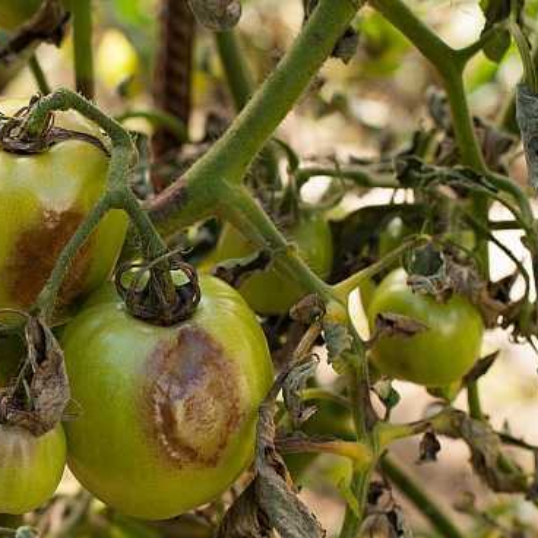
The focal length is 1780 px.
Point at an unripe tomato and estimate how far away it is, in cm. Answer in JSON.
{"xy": [165, 402], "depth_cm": 51.1}
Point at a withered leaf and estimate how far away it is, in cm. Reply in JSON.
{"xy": [282, 521], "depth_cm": 50.2}
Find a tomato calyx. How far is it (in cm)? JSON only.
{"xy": [22, 136], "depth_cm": 51.8}
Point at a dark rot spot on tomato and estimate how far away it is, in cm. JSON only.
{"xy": [192, 399], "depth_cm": 51.2}
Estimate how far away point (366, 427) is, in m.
0.549
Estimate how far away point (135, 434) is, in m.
0.512
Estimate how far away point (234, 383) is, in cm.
51.7
